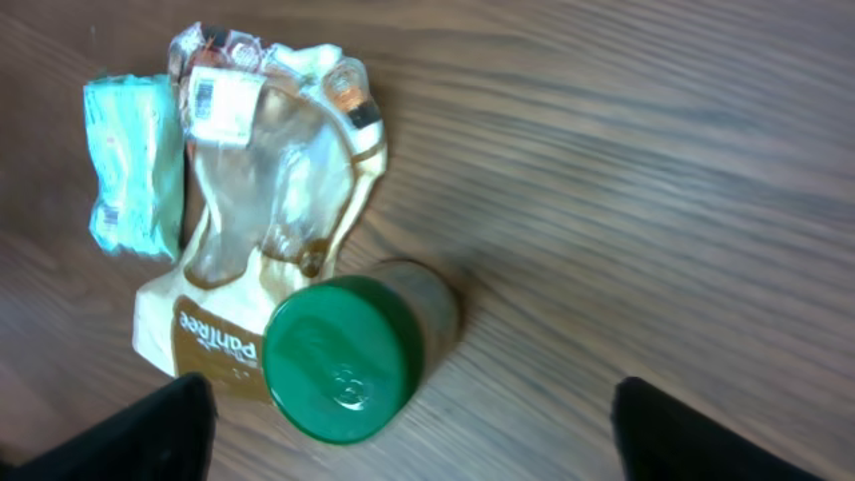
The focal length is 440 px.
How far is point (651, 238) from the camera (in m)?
0.205
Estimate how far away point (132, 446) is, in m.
0.069
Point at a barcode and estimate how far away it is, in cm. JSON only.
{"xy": [206, 84], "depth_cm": 24.5}
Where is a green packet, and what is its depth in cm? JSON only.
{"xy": [135, 135], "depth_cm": 27.5}
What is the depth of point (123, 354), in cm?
33.1
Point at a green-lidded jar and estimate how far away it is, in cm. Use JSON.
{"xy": [361, 334], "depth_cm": 16.3}
